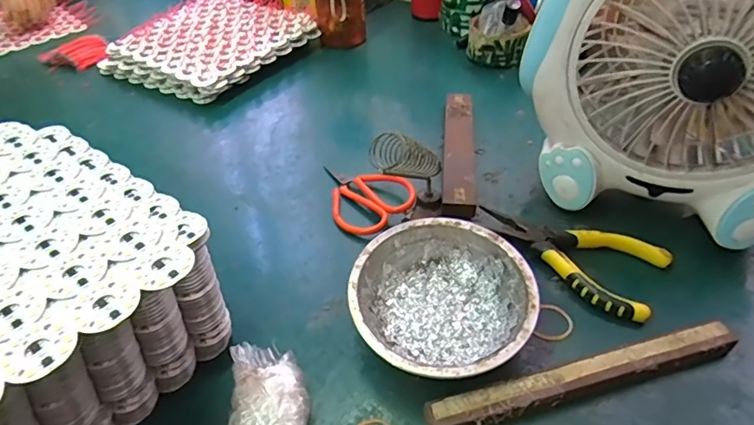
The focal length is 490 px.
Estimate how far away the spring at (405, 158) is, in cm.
40.6
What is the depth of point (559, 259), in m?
0.409
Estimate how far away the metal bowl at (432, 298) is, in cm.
35.8
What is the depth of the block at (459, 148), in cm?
51.6
